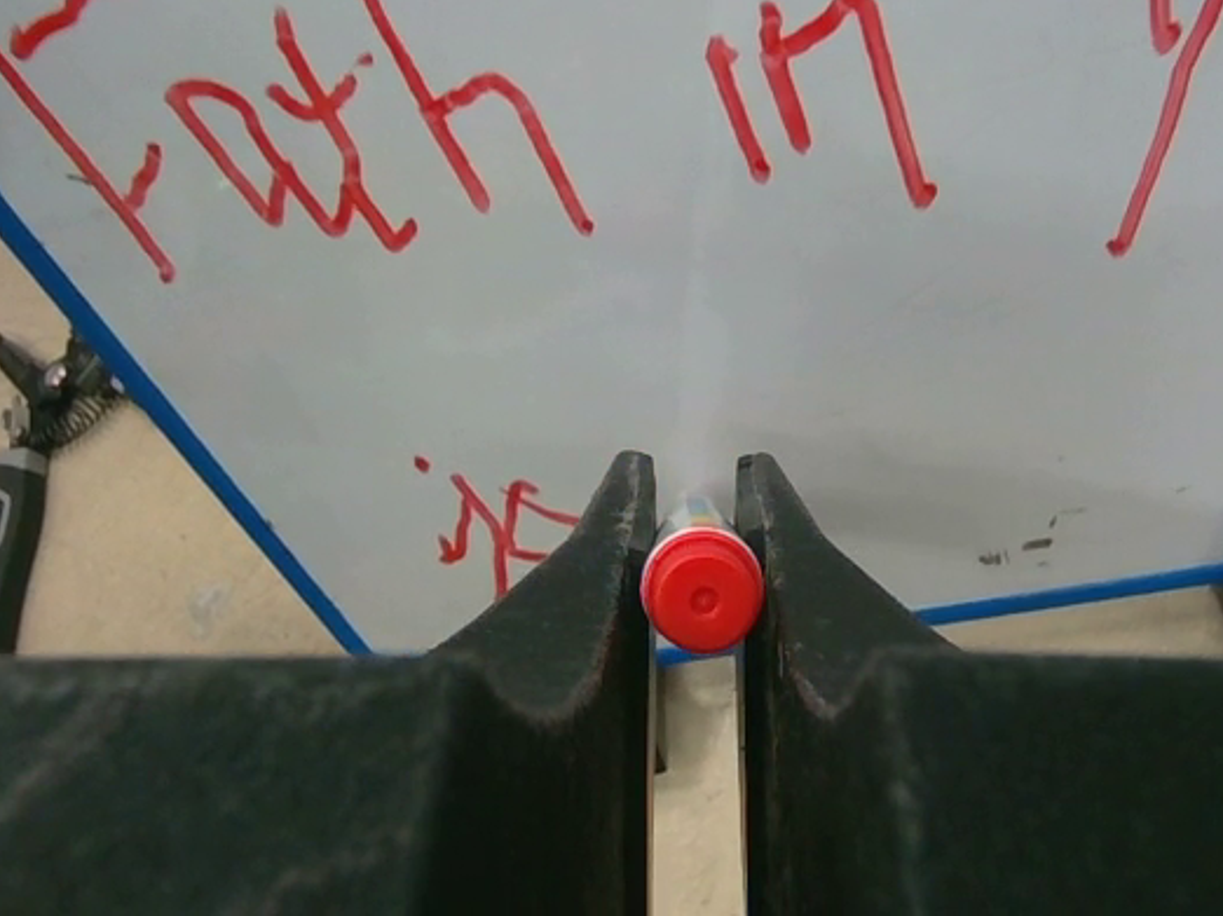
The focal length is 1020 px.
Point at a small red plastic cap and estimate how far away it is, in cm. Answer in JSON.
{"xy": [701, 575], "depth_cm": 9.3}
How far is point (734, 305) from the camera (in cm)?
18.3
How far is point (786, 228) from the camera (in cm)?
17.3
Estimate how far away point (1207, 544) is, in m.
0.216
